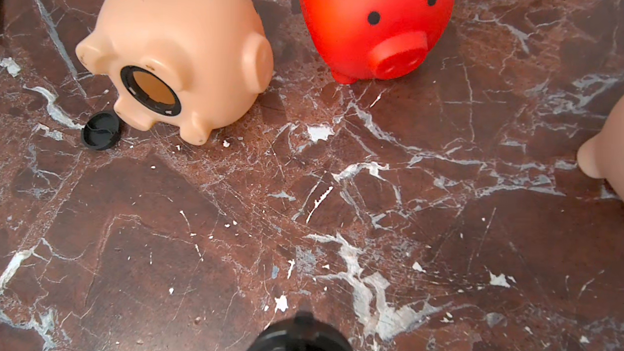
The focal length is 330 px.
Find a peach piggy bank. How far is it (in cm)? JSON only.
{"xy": [178, 43], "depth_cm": 20.5}
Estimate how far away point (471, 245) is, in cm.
22.6
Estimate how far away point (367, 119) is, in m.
0.269
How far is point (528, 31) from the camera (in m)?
0.273
